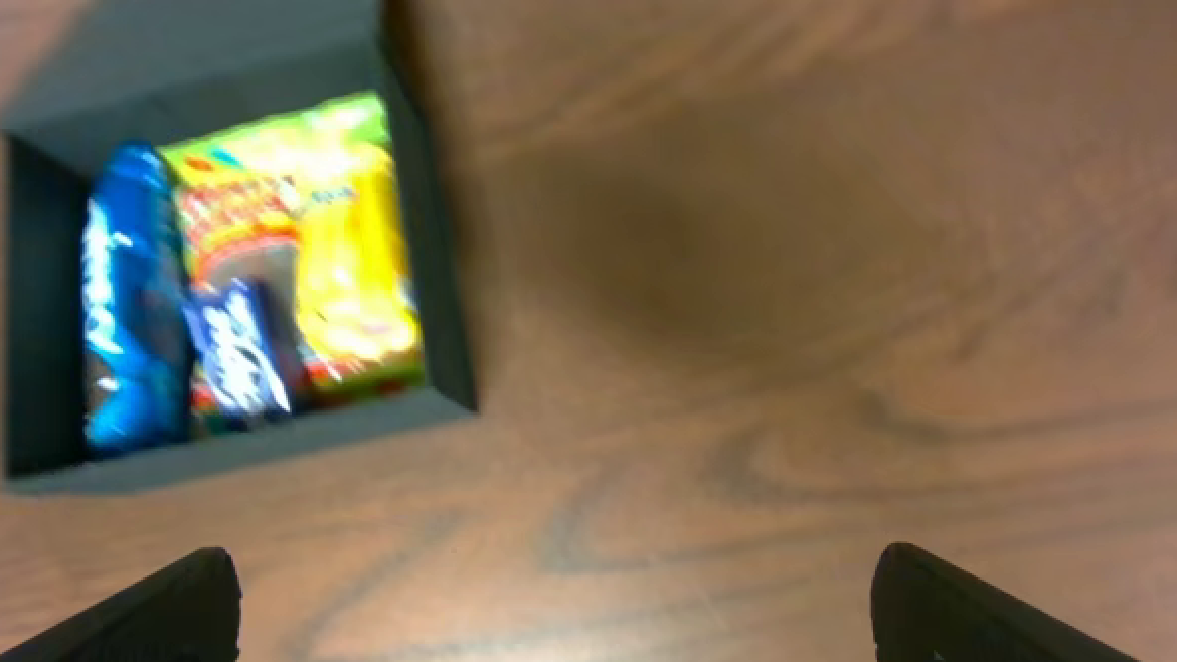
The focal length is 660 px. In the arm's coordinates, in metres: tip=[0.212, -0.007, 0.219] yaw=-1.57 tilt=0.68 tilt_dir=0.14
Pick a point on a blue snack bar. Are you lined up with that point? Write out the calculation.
Blue snack bar: pixel (224, 314)
Going straight down, the gripper lands at: (602, 544)
Offset right in the picture ≈ -0.174 m
Offset up in the picture ≈ 0.104 m
Picture right, in the arm's axes = (cos(yaw), sin(yaw)) = (cos(-1.57), sin(-1.57)) = (0.001, -1.000)
Picture up, in the arm's axes = (-sin(yaw), cos(yaw)) = (1.000, 0.001)
Move = offset right × picture right + offset up × picture up = -0.174 × (0.001, -1.000) + 0.104 × (1.000, 0.001) = (0.104, 0.174) m
Target = tip + move = (0.212, -0.007) + (0.104, 0.174) = (0.316, 0.167) m
Distance to move = √(0.104² + 0.174²) = 0.203 m
Lined up (within 0.02 m)? 0.203 ≥ 0.02, so no
